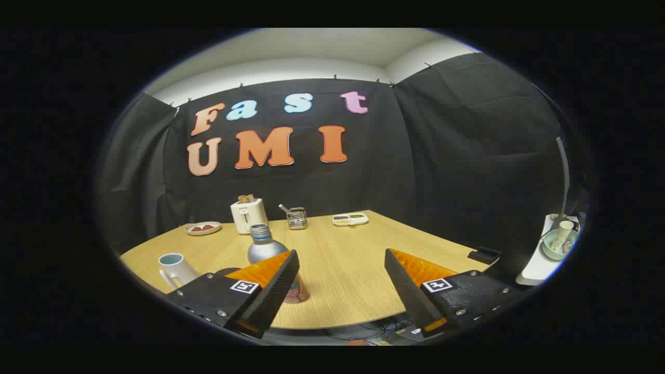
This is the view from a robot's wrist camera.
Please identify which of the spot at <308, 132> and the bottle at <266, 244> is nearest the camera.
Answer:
The bottle at <266, 244>, I think.
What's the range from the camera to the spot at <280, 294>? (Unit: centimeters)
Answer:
Looks like 8.7 centimeters.
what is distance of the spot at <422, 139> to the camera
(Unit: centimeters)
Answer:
Its depth is about 93.6 centimeters.
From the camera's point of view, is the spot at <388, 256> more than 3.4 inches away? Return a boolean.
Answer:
true
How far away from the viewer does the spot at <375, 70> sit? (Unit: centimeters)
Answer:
About 111.7 centimeters from the camera.
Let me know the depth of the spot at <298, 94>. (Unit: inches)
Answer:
About 35.9 inches from the camera.
